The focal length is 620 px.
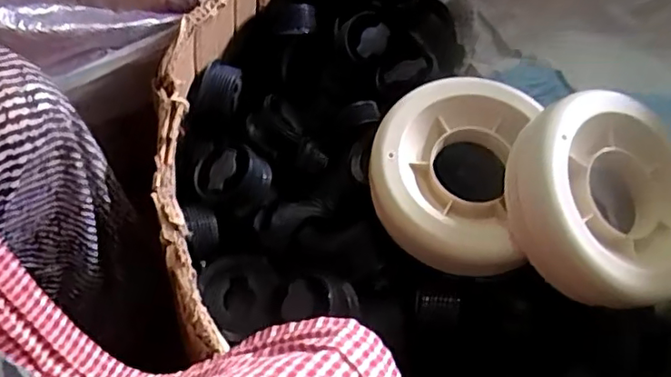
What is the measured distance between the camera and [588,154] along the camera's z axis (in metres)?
0.45

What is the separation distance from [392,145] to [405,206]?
52 mm

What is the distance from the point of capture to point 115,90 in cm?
60.8

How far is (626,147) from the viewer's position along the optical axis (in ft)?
1.49

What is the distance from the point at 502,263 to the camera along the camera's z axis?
0.46 m

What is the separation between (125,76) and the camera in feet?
1.99

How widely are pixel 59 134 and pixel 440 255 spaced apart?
278mm

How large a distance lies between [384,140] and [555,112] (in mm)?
126

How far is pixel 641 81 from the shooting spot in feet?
1.85

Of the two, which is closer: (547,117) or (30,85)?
(30,85)

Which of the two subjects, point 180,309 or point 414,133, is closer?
point 180,309

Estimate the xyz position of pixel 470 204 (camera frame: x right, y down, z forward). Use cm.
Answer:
(10.2, 1.2, 46.5)

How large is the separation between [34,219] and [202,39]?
0.808 ft

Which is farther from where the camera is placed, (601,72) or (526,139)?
(601,72)

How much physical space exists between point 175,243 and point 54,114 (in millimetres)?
122

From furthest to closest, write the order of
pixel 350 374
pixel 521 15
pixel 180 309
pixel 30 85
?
pixel 521 15 → pixel 180 309 → pixel 30 85 → pixel 350 374

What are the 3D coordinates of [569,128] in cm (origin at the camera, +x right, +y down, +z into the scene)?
(16.4, -4.2, 42.9)

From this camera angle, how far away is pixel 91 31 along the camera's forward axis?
55.5 centimetres

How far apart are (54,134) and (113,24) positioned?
0.707 ft

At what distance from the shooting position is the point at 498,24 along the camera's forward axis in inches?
25.39

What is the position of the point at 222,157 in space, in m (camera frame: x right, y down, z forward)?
(-0.109, -0.030, 0.596)

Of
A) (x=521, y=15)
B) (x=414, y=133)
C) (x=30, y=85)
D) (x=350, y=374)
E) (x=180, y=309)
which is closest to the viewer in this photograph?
(x=350, y=374)

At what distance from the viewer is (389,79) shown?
59.8 centimetres
